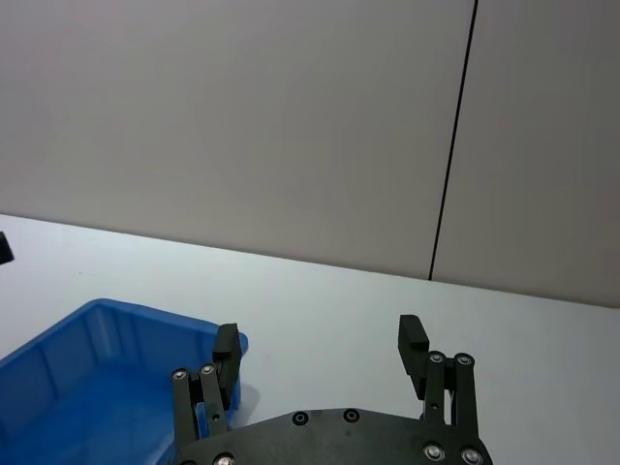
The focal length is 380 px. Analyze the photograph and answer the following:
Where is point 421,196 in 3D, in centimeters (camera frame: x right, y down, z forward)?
(15.9, -5.2, 53.5)

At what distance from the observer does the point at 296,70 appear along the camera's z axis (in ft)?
1.68

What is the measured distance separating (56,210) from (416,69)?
27.08 inches

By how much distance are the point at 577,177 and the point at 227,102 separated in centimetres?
47.7

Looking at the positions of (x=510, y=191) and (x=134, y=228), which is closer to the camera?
(x=510, y=191)

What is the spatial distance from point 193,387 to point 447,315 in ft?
1.40

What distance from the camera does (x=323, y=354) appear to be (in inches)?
16.93

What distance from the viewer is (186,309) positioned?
1.635 ft

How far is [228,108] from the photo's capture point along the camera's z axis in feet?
1.84

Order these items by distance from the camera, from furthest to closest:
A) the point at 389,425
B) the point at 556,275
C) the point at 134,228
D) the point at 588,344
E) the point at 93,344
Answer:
the point at 134,228 > the point at 556,275 > the point at 588,344 > the point at 93,344 > the point at 389,425

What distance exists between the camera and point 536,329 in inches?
18.57

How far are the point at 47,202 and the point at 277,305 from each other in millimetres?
530

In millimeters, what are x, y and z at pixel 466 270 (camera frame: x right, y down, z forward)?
(234, 56, 563)

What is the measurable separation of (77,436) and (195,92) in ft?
1.48

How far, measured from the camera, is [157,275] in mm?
568

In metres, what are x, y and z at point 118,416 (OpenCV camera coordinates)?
(-0.172, 0.166, 0.341)

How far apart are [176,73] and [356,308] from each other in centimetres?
42.6

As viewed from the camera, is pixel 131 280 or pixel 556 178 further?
pixel 131 280

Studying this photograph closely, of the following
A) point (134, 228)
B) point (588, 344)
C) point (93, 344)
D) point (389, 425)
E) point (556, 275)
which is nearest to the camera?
point (389, 425)

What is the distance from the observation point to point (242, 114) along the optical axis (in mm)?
557

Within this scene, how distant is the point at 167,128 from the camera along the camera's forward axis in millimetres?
594

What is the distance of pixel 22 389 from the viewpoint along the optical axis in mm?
319

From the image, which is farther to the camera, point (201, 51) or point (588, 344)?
point (201, 51)
